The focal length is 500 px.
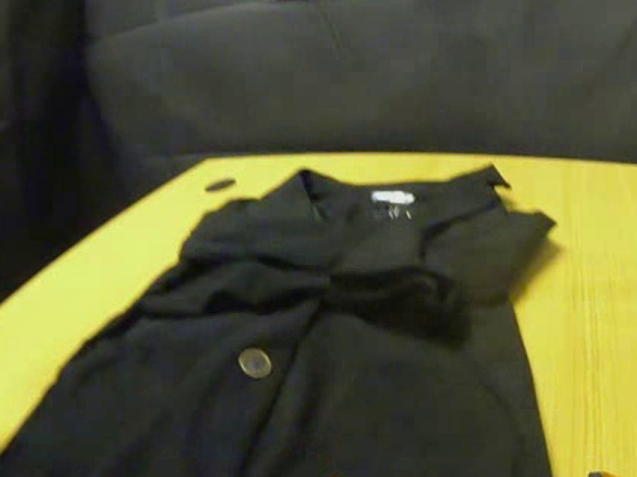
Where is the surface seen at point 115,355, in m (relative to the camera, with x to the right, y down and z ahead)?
(-0.183, 0.104, 0.398)

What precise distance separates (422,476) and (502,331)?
153 mm

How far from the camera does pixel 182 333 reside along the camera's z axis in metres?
0.413

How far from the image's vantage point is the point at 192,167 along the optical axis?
1104 millimetres

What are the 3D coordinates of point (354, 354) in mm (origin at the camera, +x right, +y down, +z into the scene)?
(25, 95, 354)

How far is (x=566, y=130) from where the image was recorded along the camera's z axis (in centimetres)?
72.5

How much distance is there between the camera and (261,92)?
0.950 meters

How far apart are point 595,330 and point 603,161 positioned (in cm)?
50.8

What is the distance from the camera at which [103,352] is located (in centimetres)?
40.4

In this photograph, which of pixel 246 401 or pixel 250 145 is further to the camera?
pixel 250 145

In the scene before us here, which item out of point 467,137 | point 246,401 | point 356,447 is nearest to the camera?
point 356,447

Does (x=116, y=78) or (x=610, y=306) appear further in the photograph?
(x=116, y=78)

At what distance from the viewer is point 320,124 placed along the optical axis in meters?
0.931

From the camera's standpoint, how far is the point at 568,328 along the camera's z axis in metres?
0.346

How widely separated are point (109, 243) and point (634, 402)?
0.663m

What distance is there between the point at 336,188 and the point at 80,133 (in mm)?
841

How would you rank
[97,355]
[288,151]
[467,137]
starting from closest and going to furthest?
[97,355] → [467,137] → [288,151]

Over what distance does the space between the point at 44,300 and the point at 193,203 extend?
0.963ft

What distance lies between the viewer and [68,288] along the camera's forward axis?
1.831ft

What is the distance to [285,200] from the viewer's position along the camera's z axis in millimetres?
646

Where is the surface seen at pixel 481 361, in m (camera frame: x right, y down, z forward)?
(0.113, 0.097, 0.324)

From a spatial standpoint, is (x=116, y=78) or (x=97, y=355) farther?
(x=116, y=78)

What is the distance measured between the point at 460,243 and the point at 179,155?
812 millimetres
